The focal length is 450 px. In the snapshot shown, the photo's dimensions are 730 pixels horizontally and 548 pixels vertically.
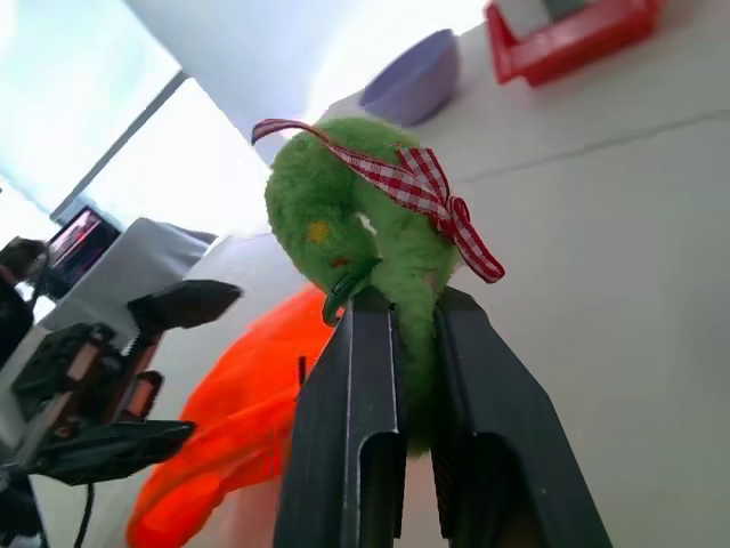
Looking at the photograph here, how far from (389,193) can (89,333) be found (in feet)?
0.661

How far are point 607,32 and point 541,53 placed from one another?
0.164ft

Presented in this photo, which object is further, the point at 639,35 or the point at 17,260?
the point at 639,35

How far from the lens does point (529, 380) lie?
66 mm

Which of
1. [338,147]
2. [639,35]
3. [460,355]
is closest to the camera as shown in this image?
[460,355]

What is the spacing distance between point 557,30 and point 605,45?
4.1cm

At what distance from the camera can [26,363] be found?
0.711 ft

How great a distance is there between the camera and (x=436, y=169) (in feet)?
0.310

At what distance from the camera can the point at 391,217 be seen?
0.305 feet

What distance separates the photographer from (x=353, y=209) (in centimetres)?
10.6

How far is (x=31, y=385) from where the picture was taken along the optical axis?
0.205 m

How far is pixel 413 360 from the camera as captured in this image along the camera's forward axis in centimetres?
7.6

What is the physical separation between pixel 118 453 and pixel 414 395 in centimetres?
15.9

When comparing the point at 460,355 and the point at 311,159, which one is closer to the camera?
the point at 460,355

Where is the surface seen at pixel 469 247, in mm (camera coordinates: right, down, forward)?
(21, -5, 86)

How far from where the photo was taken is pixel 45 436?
19.5 cm

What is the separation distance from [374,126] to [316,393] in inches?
2.54

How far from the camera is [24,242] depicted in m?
0.235

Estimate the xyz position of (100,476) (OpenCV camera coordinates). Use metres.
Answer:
(-0.108, 0.085, 0.187)

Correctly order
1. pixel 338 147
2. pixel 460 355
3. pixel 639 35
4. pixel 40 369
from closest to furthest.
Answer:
pixel 460 355 < pixel 338 147 < pixel 40 369 < pixel 639 35

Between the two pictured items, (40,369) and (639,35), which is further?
(639,35)

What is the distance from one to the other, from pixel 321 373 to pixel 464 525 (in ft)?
0.099

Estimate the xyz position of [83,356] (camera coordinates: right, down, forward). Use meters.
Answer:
(-0.136, 0.041, 0.219)
